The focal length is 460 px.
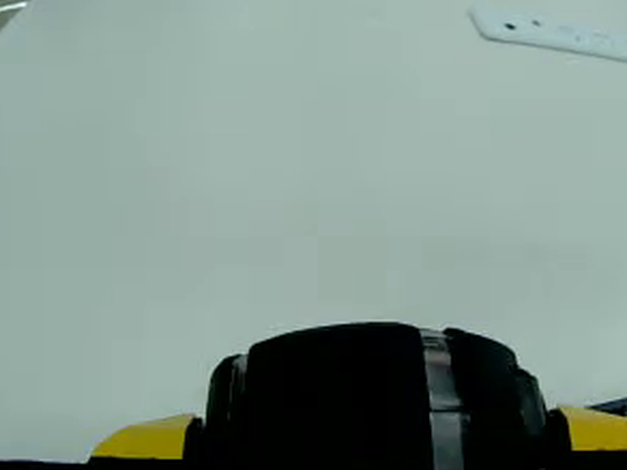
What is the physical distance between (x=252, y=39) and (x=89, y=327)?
22.2 centimetres

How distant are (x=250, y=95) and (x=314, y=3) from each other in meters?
0.14

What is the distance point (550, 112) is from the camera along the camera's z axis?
26.0 centimetres

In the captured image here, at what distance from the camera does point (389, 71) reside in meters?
0.28

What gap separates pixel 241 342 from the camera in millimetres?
173

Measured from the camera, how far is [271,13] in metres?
0.33

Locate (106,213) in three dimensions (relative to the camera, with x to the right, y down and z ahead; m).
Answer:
(-0.103, -0.009, 0.209)

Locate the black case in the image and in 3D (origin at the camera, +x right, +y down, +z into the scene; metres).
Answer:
(359, 393), at (0.008, 0.029, 0.078)

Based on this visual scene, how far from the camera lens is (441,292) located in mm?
184

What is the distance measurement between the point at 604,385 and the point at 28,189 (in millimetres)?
299

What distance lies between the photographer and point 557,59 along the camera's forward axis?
0.994ft

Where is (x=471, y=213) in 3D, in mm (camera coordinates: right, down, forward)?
(75, -10, 209)

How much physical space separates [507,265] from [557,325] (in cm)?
3.6

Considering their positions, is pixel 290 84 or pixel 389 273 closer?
pixel 389 273

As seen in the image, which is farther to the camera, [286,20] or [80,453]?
[286,20]

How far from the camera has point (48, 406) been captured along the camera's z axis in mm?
153

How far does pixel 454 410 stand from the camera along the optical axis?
7.7cm

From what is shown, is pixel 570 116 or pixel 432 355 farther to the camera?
pixel 570 116
